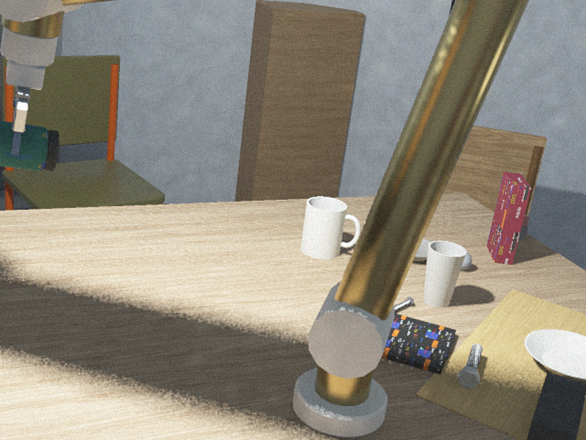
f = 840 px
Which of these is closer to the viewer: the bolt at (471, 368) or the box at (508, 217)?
That's the bolt.
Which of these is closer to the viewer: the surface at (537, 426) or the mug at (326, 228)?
That's the surface at (537, 426).
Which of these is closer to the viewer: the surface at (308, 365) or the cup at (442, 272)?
That's the surface at (308, 365).
